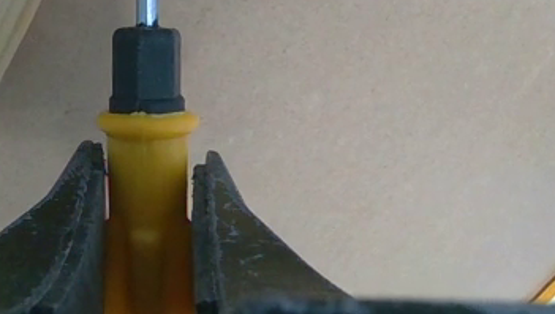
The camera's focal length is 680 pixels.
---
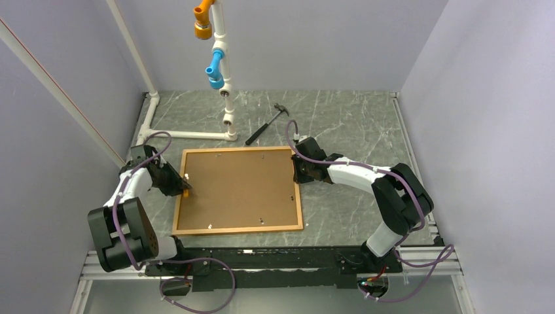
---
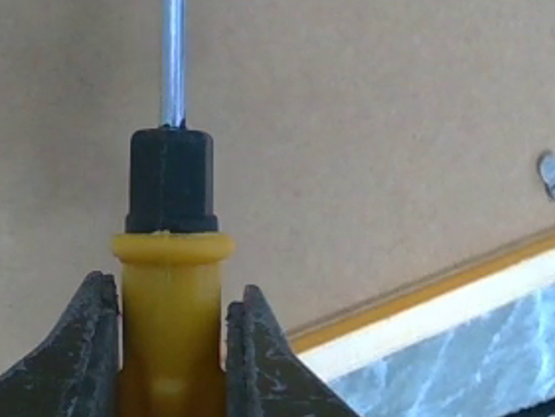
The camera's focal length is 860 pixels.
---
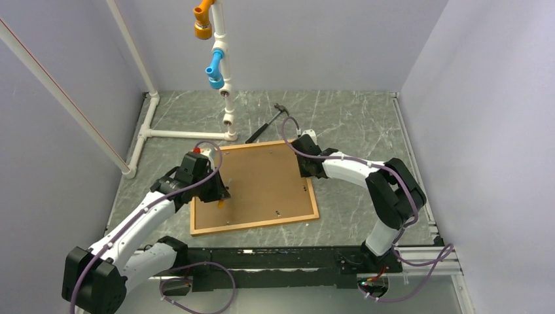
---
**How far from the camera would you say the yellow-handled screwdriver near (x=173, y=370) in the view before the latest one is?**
About 124 mm

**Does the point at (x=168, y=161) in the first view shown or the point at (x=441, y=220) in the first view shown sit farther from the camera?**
The point at (x=441, y=220) in the first view shown

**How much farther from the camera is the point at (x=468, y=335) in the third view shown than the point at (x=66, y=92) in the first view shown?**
155 mm

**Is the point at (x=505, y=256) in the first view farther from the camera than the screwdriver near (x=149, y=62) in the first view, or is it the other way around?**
The point at (x=505, y=256) in the first view

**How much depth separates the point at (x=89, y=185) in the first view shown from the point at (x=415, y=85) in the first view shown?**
About 121 mm

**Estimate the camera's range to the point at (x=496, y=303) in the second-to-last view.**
About 295 mm

